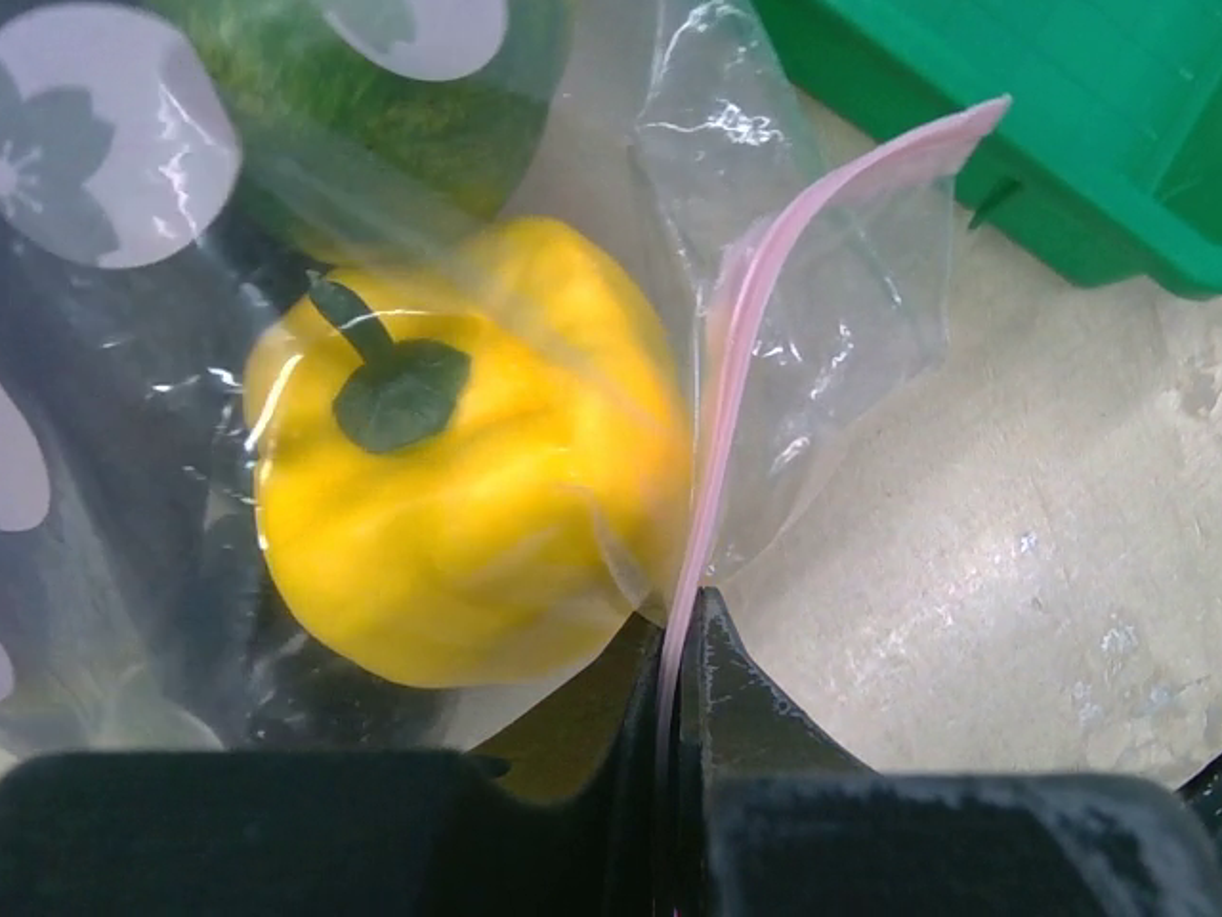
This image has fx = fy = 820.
> Set the gripper width for the yellow pepper at pixel column 464, row 409: how wide is it?
Approximately 2.4 inches.
